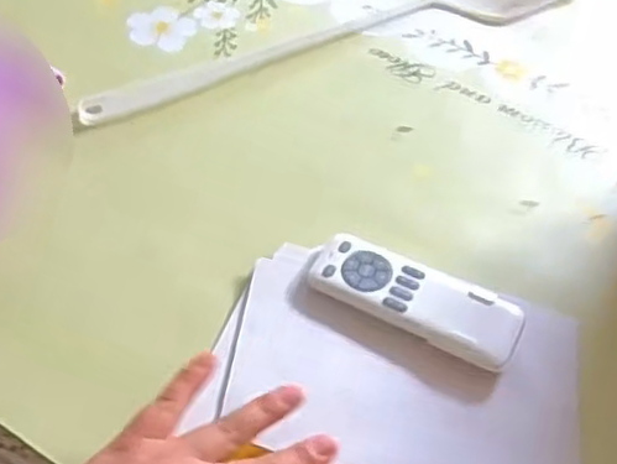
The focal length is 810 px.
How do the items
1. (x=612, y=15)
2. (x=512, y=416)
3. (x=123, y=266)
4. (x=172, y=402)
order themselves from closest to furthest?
(x=172, y=402)
(x=512, y=416)
(x=123, y=266)
(x=612, y=15)

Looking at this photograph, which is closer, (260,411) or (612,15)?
(260,411)

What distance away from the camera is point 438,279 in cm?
49.1

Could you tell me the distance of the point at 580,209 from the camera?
0.560 meters

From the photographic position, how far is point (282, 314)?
1.574 feet

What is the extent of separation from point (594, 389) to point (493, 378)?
0.214ft

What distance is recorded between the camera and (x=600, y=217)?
1.820ft

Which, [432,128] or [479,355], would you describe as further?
[432,128]

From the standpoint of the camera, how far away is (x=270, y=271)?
0.497 meters

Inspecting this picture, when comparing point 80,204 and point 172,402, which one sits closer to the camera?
point 172,402

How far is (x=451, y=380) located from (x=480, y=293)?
0.057 meters

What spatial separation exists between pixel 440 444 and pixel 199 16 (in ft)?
1.339

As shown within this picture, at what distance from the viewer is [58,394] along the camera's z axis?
1.519 feet

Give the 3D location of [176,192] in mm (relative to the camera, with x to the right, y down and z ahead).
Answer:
(-87, -26, 525)

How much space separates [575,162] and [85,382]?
37.3 cm

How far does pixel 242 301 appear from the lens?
1.592ft

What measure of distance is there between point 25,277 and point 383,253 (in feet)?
0.718

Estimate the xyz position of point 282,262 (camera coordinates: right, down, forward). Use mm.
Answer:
(-16, 19, 501)

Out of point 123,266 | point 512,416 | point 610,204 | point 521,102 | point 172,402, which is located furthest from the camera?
point 521,102

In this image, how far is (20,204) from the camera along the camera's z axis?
493 millimetres

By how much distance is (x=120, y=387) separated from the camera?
0.472 m

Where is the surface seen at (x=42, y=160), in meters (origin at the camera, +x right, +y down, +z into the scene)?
(-0.166, -0.045, 0.500)
